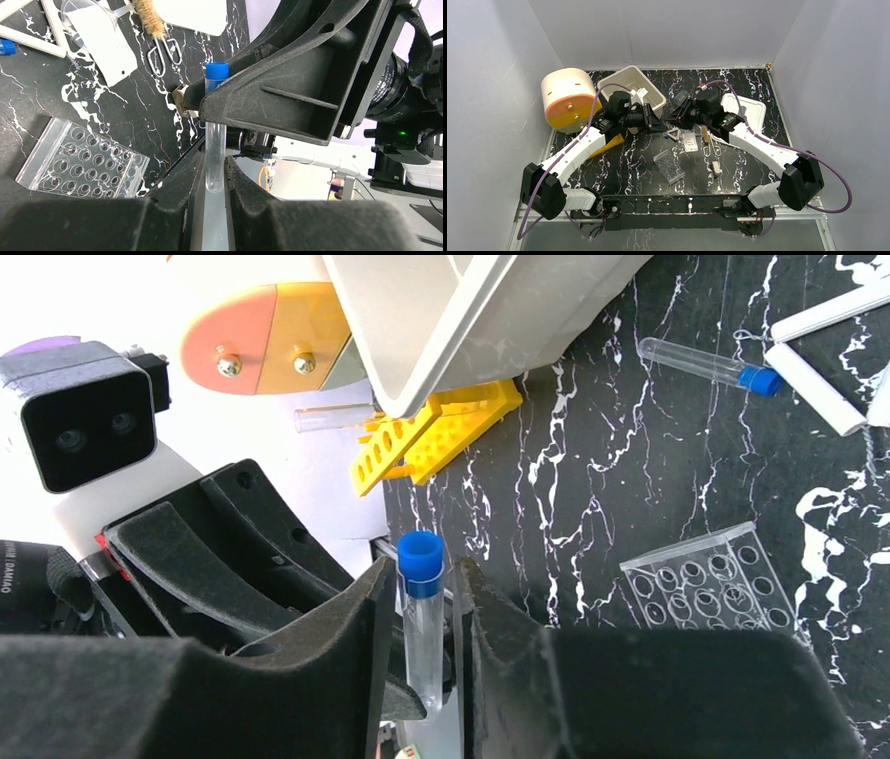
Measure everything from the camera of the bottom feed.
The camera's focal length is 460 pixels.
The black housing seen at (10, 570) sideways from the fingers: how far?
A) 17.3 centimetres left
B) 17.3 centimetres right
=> A
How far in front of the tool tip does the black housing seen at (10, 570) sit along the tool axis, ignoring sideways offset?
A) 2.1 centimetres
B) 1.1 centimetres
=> A
